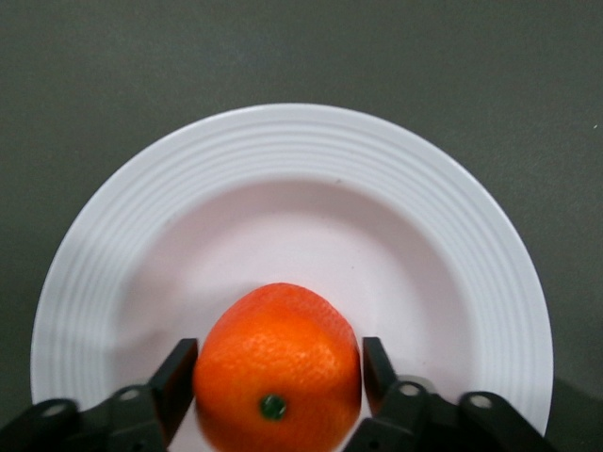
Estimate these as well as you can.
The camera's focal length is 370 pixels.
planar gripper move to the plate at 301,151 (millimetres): 9 to the right / 96 up
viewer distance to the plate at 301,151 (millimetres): 157
